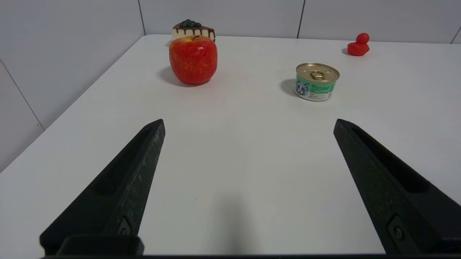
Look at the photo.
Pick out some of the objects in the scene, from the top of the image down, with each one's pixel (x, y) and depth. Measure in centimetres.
- cake slice: [188, 27], 51.0 cm
- red plastic object: [359, 48], 50.7 cm
- red apple: [193, 58], 36.0 cm
- green tin can: [315, 82], 34.7 cm

